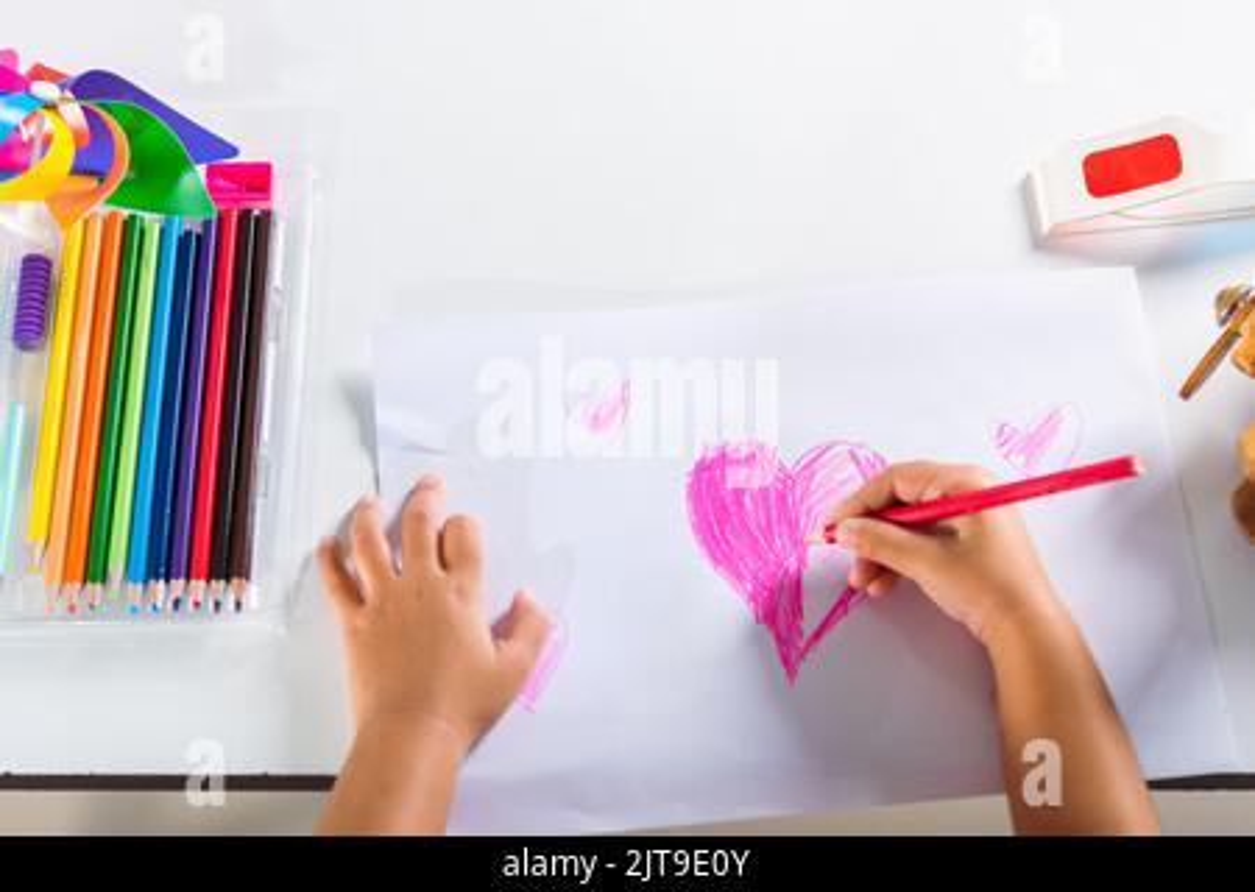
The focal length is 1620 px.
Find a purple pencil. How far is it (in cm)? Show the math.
Location: (191, 413)
Opposite edges: (174, 609), (210, 221)
Apparent size = sqrt((210 - 174)^2 + (609 - 221)^2) = 390 px
Physical size: about 17.0 cm
Depth = focal length * physical size / apparent size = 1620 * 17.0 / 390 = 70.6 cm
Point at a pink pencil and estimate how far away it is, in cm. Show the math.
Location: (1002, 494)
Opposite edges: (810, 539), (1142, 464)
Apparent size = sqrt((1142 - 810)^2 + (539 - 464)^2) = 340 px
Physical size: about 14.4 cm
Depth = focal length * physical size / apparent size = 1620 * 14.4 / 340 = 68.6 cm
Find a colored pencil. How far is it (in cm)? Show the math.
Location: (213, 408)
Opposite edges: (196, 609), (230, 213)
Apparent size = sqrt((230 - 196)^2 + (609 - 213)^2) = 397 px
Physical size: about 17.5 cm
Depth = focal length * physical size / apparent size = 1620 * 17.5 / 397 = 71.4 cm
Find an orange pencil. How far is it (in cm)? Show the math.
Location: (73, 411)
Opposite edges: (51, 606), (96, 216)
Apparent size = sqrt((96 - 51)^2 + (606 - 216)^2) = 393 px
Physical size: about 17.3 cm
Depth = focal length * physical size / apparent size = 1620 * 17.3 / 393 = 71.3 cm
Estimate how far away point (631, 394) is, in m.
0.743
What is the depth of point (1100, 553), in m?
0.709
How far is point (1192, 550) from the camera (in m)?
0.709
